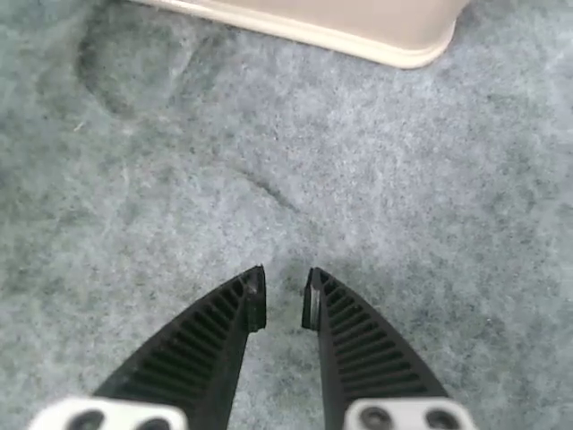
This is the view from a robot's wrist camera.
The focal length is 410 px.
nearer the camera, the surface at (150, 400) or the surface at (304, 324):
The surface at (150, 400)
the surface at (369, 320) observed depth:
107 mm
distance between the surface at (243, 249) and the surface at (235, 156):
33 mm
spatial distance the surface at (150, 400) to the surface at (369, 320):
57 mm
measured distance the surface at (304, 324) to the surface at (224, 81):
89 mm
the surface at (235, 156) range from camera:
144 mm
